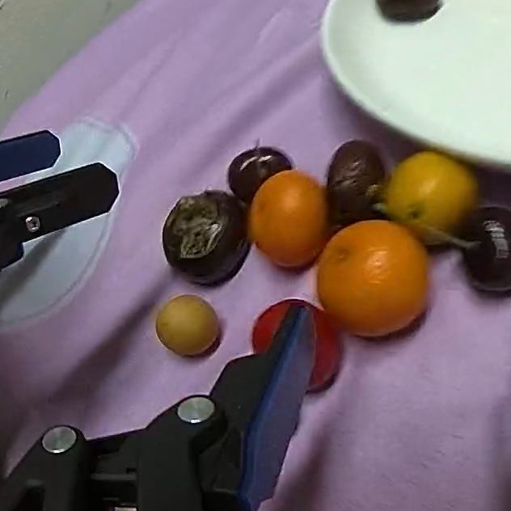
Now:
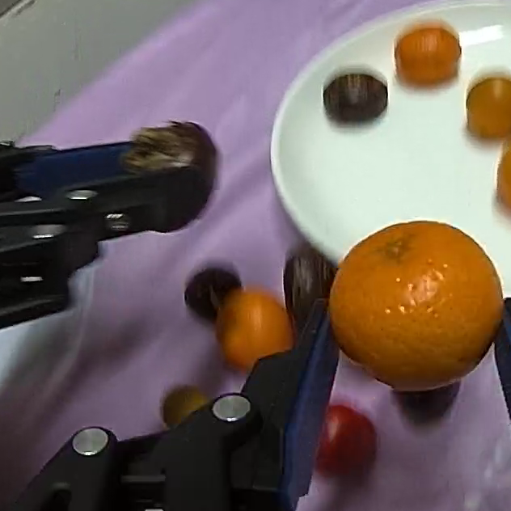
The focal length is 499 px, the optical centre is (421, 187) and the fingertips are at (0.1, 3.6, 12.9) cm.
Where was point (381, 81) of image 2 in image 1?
out of view
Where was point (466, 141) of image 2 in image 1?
out of view
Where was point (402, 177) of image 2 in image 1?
[461, 61]
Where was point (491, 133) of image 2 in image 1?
out of view
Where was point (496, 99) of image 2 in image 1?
out of view
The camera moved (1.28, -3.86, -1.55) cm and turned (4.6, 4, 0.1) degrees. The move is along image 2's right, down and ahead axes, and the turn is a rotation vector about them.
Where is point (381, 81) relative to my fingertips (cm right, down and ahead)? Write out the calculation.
Match in image 1: out of view, so can't triangulate
Depth ≈ 30.9 cm
Right of the camera = (x − centre x) × depth ÷ focal length = (381 − 421) × 30.9 ÷ 499 = -2.5 cm
Down from the camera = (y − centre y) × depth ÷ focal length = (81 − 187) × 30.9 ÷ 499 = -6.6 cm
From the fingertips = (right, down, depth) − fingertips = (-2.5, -6.6, 30.9) − (0.1, 3.6, 12.9) = (-2.6, -10.2, 18.0) cm
Between the fingers? no
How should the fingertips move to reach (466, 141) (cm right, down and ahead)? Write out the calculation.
Match in image 1: out of view, so can't triangulate
Depth ≈ 29.4 cm
Right of the camera = (x − centre x) × depth ÷ focal length = (466 − 421) × 29.4 ÷ 499 = 2.7 cm
Down from the camera = (y − centre y) × depth ÷ focal length = (141 − 187) × 29.4 ÷ 499 = -2.7 cm
From the fingertips = (right, down, depth) − fingertips = (2.7, -2.7, 29.4) − (0.1, 3.6, 12.9) = (2.6, -6.3, 16.5) cm
Between the fingers? no
